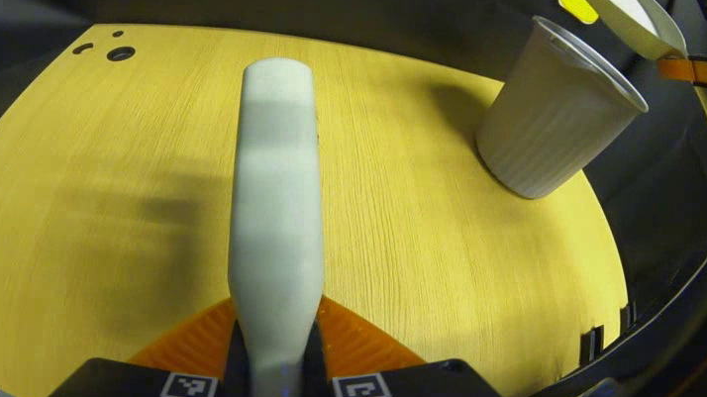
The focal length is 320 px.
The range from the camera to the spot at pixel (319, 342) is 11 cm.
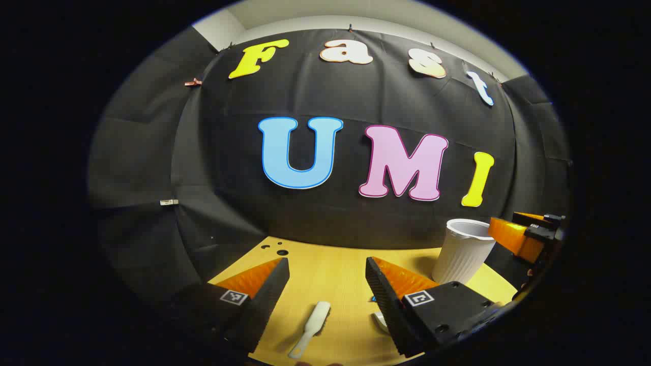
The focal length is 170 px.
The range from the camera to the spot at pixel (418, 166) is 54 cm.
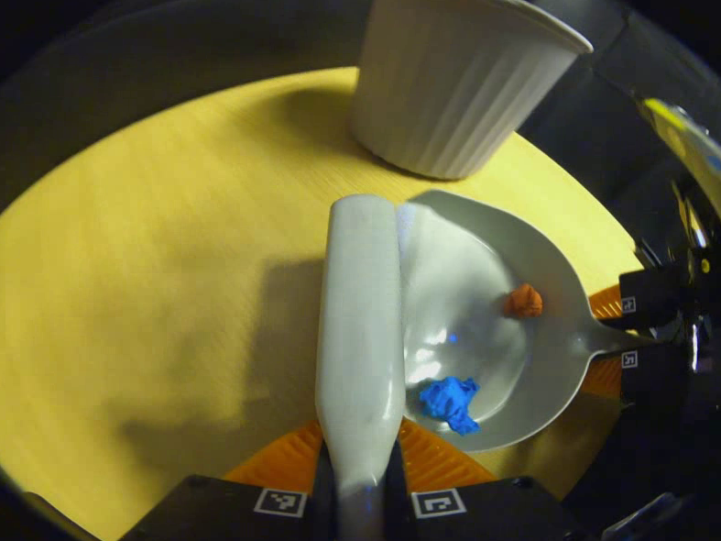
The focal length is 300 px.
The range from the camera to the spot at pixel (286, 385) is 18 cm.
